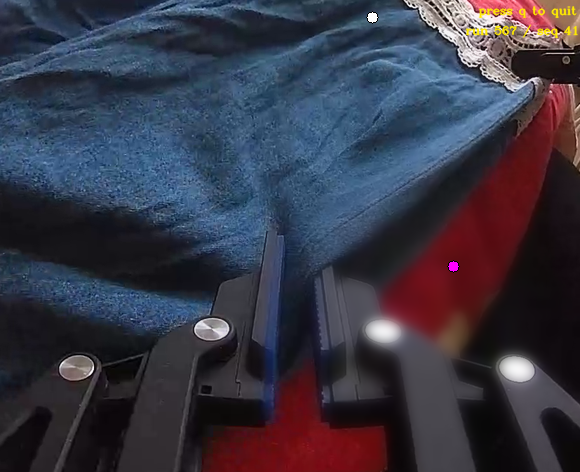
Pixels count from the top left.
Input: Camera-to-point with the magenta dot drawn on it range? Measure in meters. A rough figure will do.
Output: 0.19
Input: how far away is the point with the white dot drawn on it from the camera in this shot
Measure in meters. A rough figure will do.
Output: 0.21
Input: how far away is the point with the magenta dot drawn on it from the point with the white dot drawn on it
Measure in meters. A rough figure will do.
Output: 0.14
